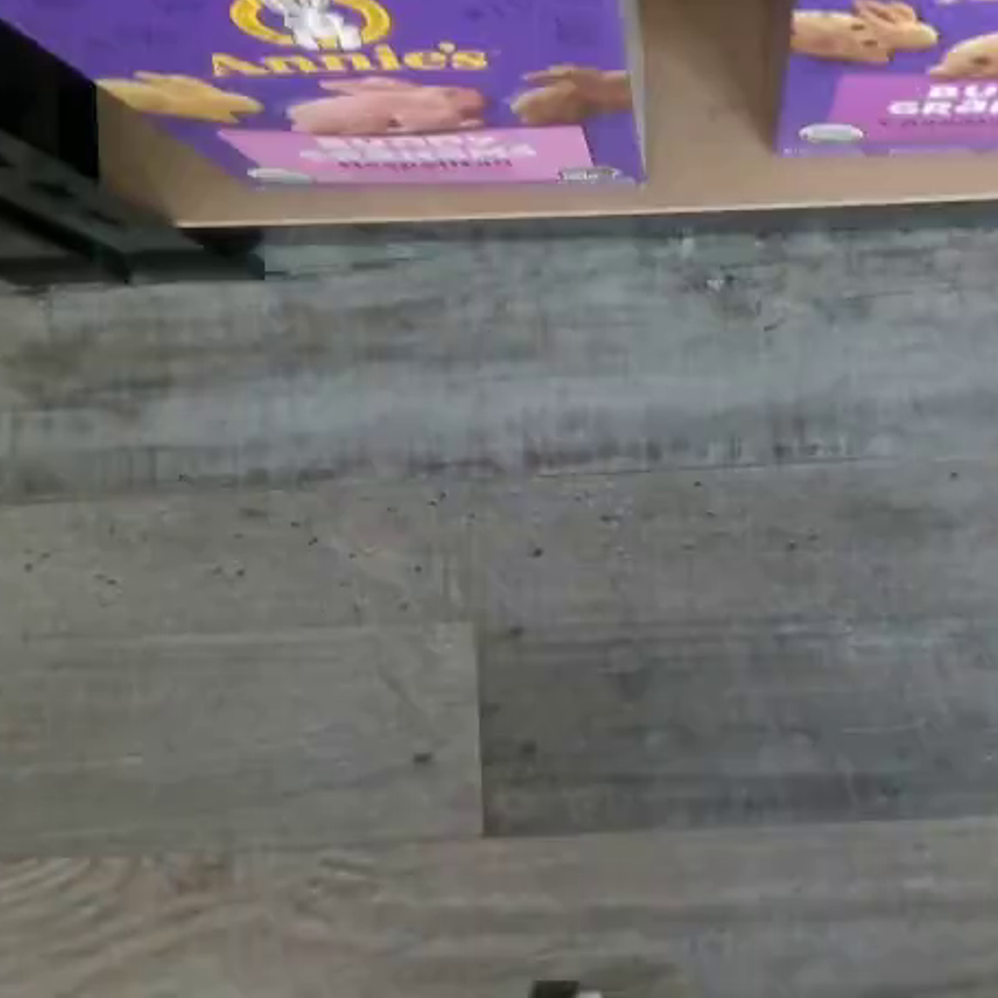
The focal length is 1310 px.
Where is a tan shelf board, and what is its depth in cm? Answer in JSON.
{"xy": [708, 25], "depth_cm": 46.1}
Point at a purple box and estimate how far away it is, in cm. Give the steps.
Position in the image: (329, 66)
Edge pixels: (75, 65), (637, 65)
Size in the image = 637 - 75 = 562 px
Physical size ≈ 13.6 cm
Distance = focal length · physical size / size in the image = 1310 · 13.6 / 562 = 31.7 cm
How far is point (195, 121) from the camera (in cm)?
37.0
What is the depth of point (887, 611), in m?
0.522
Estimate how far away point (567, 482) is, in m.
0.529
